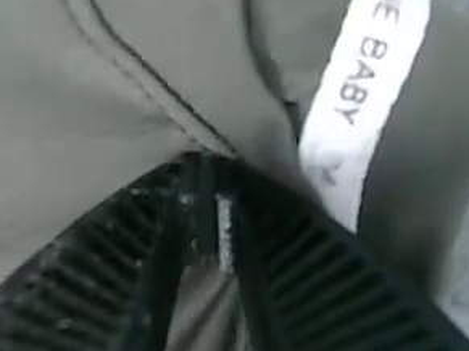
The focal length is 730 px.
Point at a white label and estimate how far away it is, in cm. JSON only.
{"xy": [361, 94], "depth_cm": 11.4}
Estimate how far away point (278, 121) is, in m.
0.12
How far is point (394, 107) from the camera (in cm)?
11.4
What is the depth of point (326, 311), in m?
0.09
